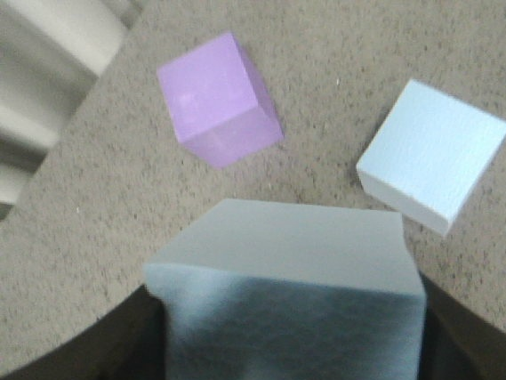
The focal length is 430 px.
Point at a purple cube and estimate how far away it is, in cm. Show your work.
Pixel: (216, 93)
Edges: (192, 50), (242, 157)
Apparent span = √((242 - 192)² + (157 - 50)²) = 118 px
Actual span ≈ 8.3 cm
Depth = focal length · actual span / apparent span = 430 · 8.3 / 118 = 30.2 cm
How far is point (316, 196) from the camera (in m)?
0.313
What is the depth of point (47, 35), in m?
0.361
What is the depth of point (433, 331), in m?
0.086
